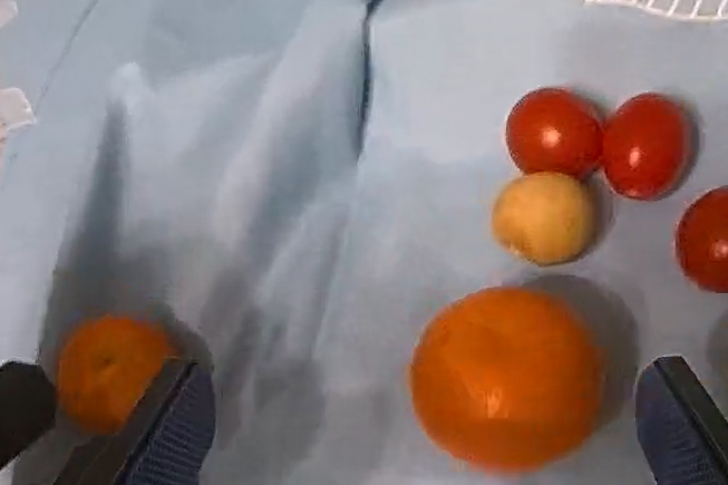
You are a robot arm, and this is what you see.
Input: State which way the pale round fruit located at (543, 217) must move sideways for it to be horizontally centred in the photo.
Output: left
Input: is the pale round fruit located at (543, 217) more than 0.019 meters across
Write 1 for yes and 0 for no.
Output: 1
